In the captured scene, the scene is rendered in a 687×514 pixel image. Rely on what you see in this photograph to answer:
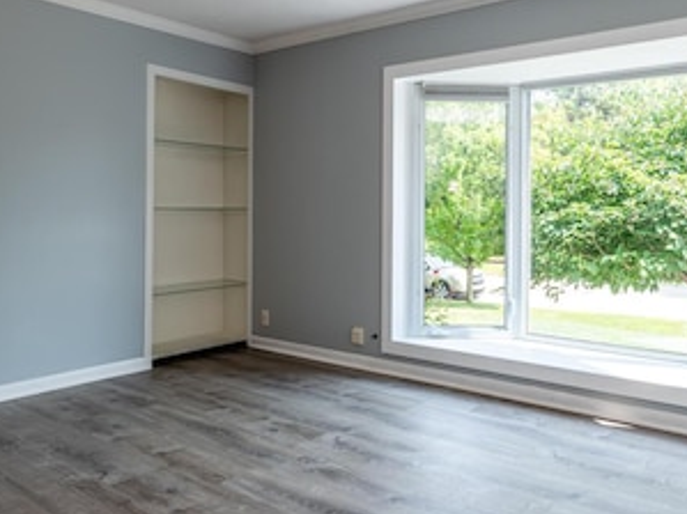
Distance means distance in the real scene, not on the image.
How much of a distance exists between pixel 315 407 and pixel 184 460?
87 cm

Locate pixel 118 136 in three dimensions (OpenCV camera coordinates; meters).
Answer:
(-1.49, -0.86, 4.58)

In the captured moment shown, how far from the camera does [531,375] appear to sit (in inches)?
143

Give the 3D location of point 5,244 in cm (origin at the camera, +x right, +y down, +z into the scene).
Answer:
(-196, -10, 419)

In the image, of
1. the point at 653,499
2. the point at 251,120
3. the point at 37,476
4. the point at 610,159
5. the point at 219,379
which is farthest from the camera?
the point at 251,120

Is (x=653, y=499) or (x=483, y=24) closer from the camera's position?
(x=653, y=499)

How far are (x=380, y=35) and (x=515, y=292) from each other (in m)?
2.09

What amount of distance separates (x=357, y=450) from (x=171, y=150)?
3255mm

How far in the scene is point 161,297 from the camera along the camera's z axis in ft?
17.7

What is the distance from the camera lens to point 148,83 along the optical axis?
470cm

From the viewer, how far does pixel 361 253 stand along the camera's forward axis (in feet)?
15.0

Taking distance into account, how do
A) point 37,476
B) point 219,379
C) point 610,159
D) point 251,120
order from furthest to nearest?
point 251,120
point 219,379
point 610,159
point 37,476

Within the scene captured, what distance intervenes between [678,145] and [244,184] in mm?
3512

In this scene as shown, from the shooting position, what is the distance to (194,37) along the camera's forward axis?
4911 mm

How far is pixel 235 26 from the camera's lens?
478 centimetres

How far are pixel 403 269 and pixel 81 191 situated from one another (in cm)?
220

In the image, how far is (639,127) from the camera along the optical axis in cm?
356

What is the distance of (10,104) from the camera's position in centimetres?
414

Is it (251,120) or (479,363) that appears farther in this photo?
(251,120)

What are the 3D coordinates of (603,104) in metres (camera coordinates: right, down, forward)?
(1.72, -1.01, 3.73)

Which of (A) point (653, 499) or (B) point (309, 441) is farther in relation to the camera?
(B) point (309, 441)

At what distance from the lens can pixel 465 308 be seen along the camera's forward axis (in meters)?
4.46

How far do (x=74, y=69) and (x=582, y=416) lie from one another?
3.88 m
